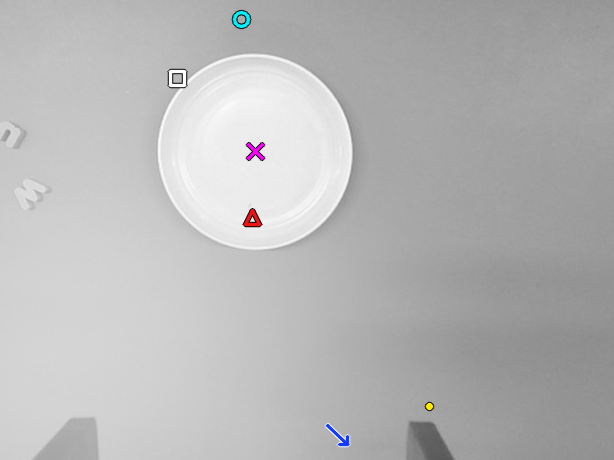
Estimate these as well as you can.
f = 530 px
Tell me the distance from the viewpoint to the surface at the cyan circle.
0.538 meters

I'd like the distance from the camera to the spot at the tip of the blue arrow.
0.630 meters

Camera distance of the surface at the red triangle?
0.572 meters

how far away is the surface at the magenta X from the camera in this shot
0.560 meters

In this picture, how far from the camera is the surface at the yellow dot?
0.622 meters

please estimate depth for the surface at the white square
0.548 meters

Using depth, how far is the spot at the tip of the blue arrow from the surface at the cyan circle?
0.496 meters

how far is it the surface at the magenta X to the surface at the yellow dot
0.359 meters

